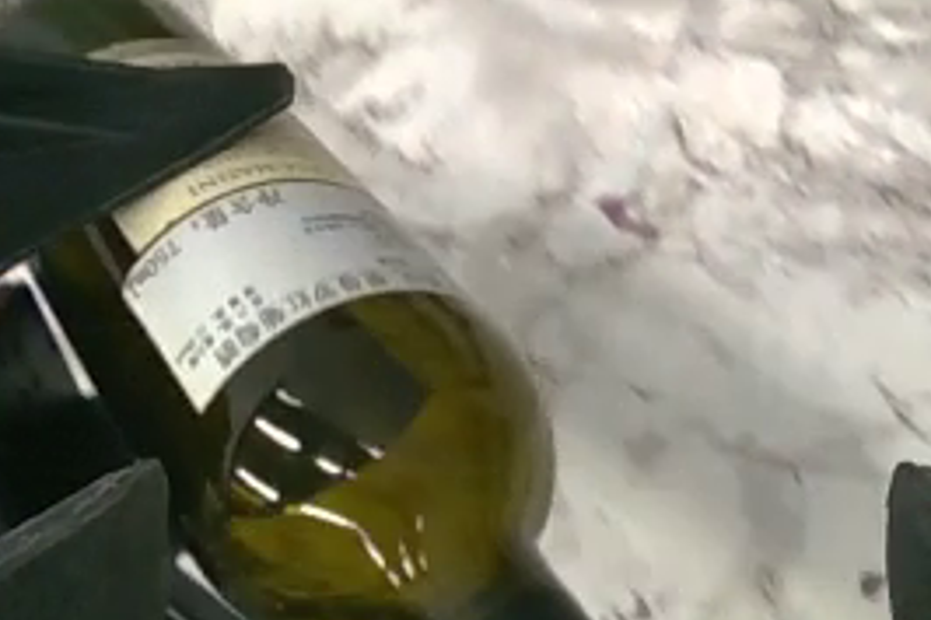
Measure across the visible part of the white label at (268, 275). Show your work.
Physical size: about 5.4 cm
Opposite edges: (147, 332), (391, 218)
Size in pixels = sqrt((391 - 147)^2 + (332 - 218)^2) = 269 px
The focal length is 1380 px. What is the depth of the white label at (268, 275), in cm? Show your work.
Distance from the camera = focal length * physical size / size in pixels = 1380 * 5.4 / 269 = 27.7 cm
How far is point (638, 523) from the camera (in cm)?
46.4
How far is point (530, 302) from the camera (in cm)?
49.0
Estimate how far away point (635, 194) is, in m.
0.473
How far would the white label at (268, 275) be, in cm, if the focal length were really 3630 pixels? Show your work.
Distance from the camera = focal length * physical size / size in pixels = 3630 * 5.4 / 269 = 72.9 cm
